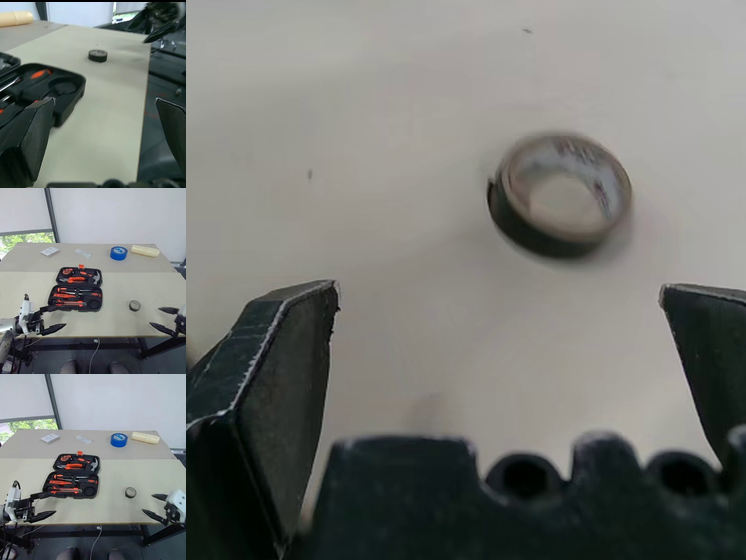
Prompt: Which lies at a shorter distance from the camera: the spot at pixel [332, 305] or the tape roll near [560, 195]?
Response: the spot at pixel [332, 305]

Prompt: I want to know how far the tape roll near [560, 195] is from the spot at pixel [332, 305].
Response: 12.6 cm

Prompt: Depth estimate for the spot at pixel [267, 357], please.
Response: 6.6 cm

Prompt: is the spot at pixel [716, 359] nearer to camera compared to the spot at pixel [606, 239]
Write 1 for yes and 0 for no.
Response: 1

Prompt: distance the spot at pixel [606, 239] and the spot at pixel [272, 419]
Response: 17.1 cm

